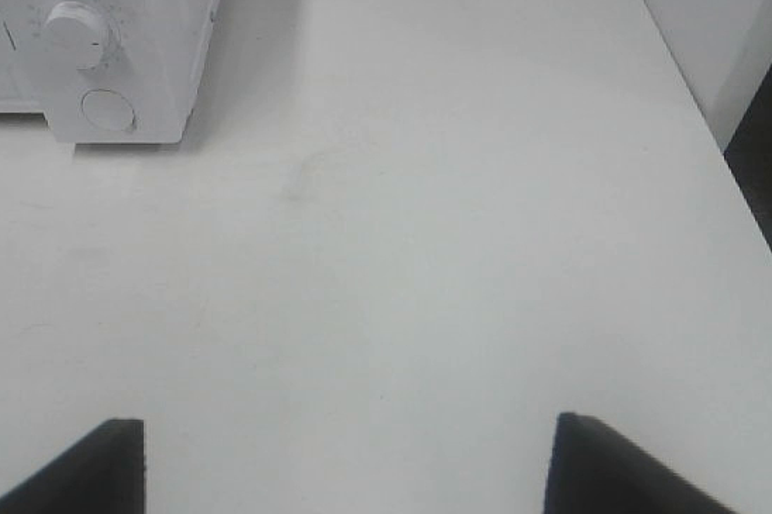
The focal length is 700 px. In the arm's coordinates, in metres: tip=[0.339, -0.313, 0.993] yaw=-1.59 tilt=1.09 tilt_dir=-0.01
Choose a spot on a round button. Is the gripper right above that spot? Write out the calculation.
Round button: pixel (107, 107)
Where the gripper would land: below the image
Gap right in the image ≈ -0.154 m
Gap up in the image ≈ 0.341 m
Image right, in the arm's axes = (cos(yaw), sin(yaw)) = (cos(-1.59), sin(-1.59)) = (-0.019, -1.000)
Image up, in the arm's axes = (-sin(yaw), cos(yaw)) = (1.000, -0.019)
Move = gap right * image right + gap up * image up = -0.154 * (-0.019, -1.000) + 0.341 * (1.000, -0.019) = (0.344, 0.148) m
New position = tip + move = (0.339, -0.313) + (0.344, 0.148) = (0.683, -0.165) m
Distance to move = sqrt(0.344^2 + 0.148^2) = 0.374 m
Lined up (within 0.02 m)? 0.374 >= 0.02, so no
